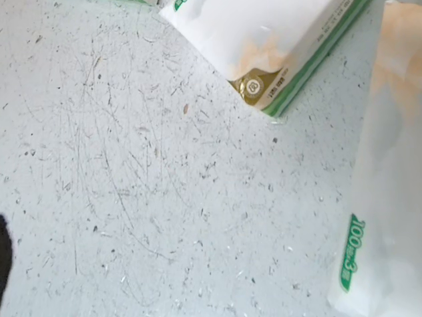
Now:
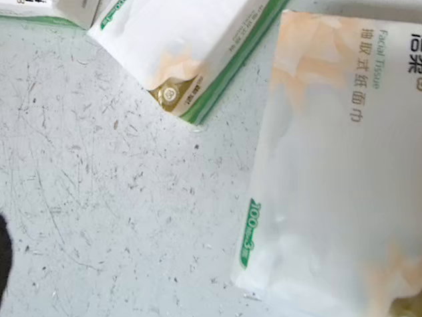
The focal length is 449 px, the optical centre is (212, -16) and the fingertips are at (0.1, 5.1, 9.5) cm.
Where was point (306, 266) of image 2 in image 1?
out of view
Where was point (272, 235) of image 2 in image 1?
[379, 258]
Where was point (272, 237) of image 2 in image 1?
[379, 261]
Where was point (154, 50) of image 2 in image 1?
[236, 37]
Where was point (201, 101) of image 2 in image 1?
[284, 94]
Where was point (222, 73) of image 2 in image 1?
[307, 64]
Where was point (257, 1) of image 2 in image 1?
out of view
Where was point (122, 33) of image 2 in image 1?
[198, 15]
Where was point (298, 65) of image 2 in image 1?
[409, 67]
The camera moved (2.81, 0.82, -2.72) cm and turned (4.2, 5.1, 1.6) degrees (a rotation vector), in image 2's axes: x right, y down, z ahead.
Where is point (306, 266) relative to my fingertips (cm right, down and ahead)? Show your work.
Same point in image 1: out of view, so can't triangulate
Depth by eye ~ 20.3 cm
Right of the camera ~ 4.3 cm
Down from the camera ~ 11.9 cm
Offset = (right, down, depth) - fingertips = (4.3, 11.9, 20.3) - (0.1, 5.1, 9.5) = (4.2, 6.8, 10.8) cm
If I closed now, would that point be between the fingertips? no
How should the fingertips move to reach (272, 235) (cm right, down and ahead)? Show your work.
Same point in image 1: (379, 258)
Lens distortion: small
Without the rotation = (379, 258) rotated by (-4.2, -5.1, -1.6) degrees = (350, 292)
Disparity in x = 350 - 272 = 78 px
Pixels from centre = 350 - 212 = 138 px
Depth = (focal length * move right - pixels from centre * move ahead) / disparity = (449 * 2.81 - 138 * (-2.72)) / 78 = (1261.69 - (-375.36)) / 78 = 1637.05 / 78 = 21.0 cm
Right of the camera ~ 2.8 cm
Down from the camera ~ 10.9 cm
Offset = (right, down, depth) - fingertips = (2.8, 10.9, 21.0) - (0.1, 5.1, 9.5) = (2.7, 5.8, 11.5) cm
If I closed now, would that point be between the fingertips? no
